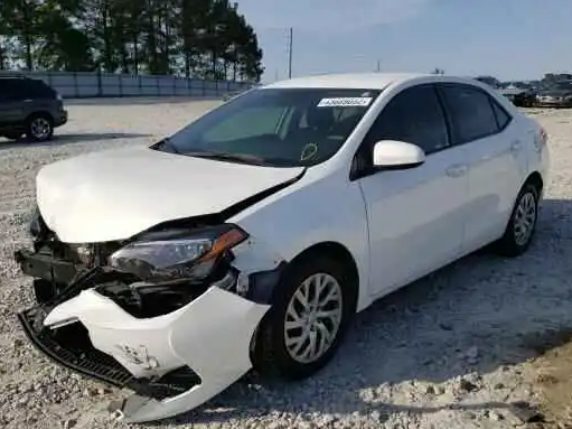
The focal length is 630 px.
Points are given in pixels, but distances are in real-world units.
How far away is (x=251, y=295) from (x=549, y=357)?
1.91m

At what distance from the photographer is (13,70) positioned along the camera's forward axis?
156ft

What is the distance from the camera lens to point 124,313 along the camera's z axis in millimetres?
2808

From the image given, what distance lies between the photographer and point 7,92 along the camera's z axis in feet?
48.3

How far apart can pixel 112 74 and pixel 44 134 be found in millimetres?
34080

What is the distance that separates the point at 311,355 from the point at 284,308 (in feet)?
1.38

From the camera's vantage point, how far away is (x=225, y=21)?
217 ft

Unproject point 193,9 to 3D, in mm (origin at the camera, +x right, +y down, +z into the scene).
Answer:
(-8769, -19309, 59831)

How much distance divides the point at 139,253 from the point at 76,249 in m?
0.49

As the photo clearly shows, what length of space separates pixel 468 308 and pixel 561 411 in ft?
4.39

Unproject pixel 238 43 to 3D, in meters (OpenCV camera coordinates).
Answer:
(-5.25, -19.09, 70.66)

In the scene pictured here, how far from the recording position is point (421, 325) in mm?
4103

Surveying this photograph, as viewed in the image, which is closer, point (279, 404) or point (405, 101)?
point (279, 404)

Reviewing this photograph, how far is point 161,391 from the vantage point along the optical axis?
287 cm

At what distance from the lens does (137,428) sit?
2.92 m

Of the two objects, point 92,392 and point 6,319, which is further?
point 6,319

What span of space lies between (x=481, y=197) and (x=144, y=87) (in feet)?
159

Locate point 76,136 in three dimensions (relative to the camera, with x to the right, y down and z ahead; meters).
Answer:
(-5.60, -2.09, 16.85)

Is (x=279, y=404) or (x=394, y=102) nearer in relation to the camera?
(x=279, y=404)

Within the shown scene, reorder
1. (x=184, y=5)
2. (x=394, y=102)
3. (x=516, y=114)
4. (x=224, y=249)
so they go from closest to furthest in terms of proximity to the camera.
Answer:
(x=224, y=249)
(x=394, y=102)
(x=516, y=114)
(x=184, y=5)

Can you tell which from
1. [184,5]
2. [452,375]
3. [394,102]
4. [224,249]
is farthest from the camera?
[184,5]

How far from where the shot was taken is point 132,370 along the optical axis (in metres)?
2.89

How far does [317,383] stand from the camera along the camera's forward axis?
334 cm
